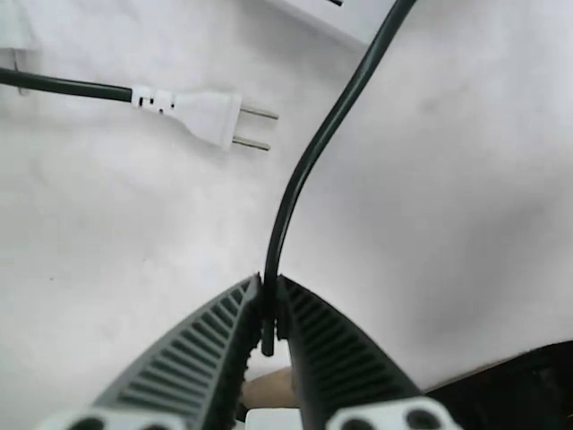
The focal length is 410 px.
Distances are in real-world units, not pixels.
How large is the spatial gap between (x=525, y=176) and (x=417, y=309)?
0.07 m

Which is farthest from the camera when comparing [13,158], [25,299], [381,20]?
[25,299]

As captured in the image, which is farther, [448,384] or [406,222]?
[448,384]

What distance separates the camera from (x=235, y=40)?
13.9 centimetres

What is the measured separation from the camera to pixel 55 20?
13.8cm

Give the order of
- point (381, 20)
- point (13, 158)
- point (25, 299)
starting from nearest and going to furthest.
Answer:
point (381, 20), point (13, 158), point (25, 299)

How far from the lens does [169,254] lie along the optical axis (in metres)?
0.18

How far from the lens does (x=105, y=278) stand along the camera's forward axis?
0.599 ft

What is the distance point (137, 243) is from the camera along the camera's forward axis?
0.574ft

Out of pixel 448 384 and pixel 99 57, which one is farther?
pixel 448 384

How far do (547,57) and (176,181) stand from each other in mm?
141

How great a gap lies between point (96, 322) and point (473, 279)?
0.574 ft

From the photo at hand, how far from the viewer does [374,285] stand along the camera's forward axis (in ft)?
0.61

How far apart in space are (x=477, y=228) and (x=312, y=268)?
71mm

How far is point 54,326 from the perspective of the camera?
0.20 m

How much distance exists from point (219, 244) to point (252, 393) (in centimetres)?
8.8

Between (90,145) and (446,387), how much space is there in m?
0.20

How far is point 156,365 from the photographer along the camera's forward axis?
9.3 centimetres

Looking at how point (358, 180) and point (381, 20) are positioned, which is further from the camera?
point (358, 180)

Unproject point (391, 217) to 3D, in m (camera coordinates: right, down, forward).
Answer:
(0.047, 0.003, 0.169)

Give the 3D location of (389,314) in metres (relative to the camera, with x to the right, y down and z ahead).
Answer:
(0.053, 0.049, 0.193)

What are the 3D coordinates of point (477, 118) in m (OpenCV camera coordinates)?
(0.073, -0.034, 0.151)

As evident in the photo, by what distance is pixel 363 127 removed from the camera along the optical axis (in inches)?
5.99
